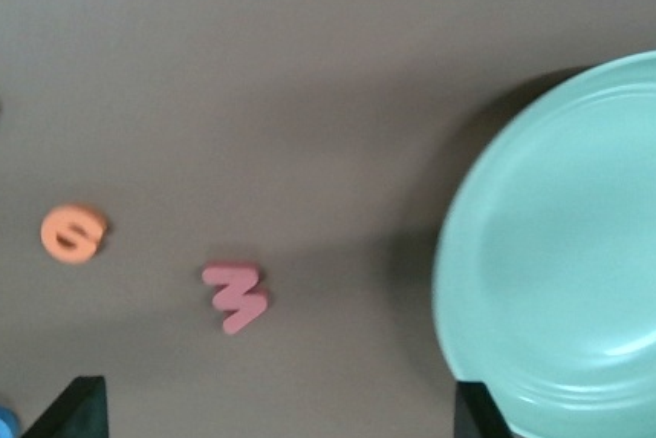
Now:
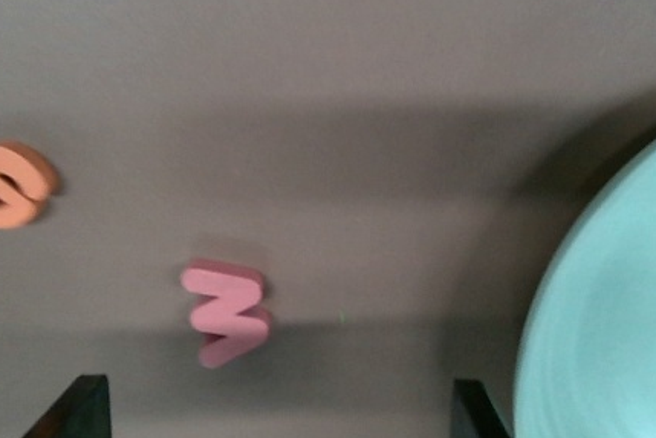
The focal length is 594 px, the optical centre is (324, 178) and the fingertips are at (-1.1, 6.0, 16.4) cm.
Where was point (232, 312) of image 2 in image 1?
[240, 293]
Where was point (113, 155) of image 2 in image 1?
[143, 200]
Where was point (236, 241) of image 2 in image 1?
[235, 244]
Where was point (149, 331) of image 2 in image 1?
[185, 316]
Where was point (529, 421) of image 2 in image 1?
[446, 337]
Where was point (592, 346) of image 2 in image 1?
[487, 272]
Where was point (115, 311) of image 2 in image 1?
[159, 306]
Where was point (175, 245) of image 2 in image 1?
[194, 254]
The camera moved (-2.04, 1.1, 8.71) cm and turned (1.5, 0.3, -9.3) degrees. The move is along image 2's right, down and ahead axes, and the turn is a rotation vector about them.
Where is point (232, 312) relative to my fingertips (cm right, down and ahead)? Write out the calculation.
Same point in image 1: (240, 293)
Lens distortion: small
Without the rotation = (240, 293) rotated by (-1.5, -0.3, 9.3) degrees = (218, 294)
Parallax in y = 294 - 312 = -18 px
Pixels from centre = 294 - 178 = 116 px
Depth = (focal length · move down - pixels from centre · move ahead) / parallax = (594 · 1.1 - 116 · 8.71) / (-18) = (653.4 - 1010.36) / (-18) = -356.96 / (-18) = 19.8 cm
Right of the camera = (x - centre x) · depth / focal length = (232 - 324) · 19.8 / 594 = -3.1 cm
Down from the camera = (y - centre y) · depth / focal length = (312 - 178) · 19.8 / 594 = 4.5 cm
From the fingertips = (right, down, depth) - fingertips = (-3.1, 4.5, 19.8) - (-1.1, 6.0, 16.4) = (-2.0, -1.5, 3.4) cm
Between the fingers? no
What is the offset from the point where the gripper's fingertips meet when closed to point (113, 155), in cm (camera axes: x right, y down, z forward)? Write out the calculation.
Same point in image 1: (143, 200)
Lens distortion: small
Without the rotation = (143, 200) rotated by (-1.5, -0.3, 9.3) degrees = (137, 186)
Parallax in y = 186 - 155 = 31 px
Pixels from centre = 186 - 178 = 8 px
Depth = (focal length · move down - pixels from centre · move ahead) / parallax = (594 · 1.1 - 8 · 8.71) / 31 = (653.4 - 69.68) / 31 = 583.72 / 31 = 18.8 cm
Right of the camera = (x - centre x) · depth / focal length = (113 - 324) · 18.8 / 594 = -6.7 cm
Down from the camera = (y - centre y) · depth / focal length = (155 - 178) · 18.8 / 594 = -0.7 cm
From the fingertips = (right, down, depth) - fingertips = (-6.7, -0.7, 18.8) - (-1.1, 6.0, 16.4) = (-5.6, -6.7, 2.4) cm
Between the fingers? no
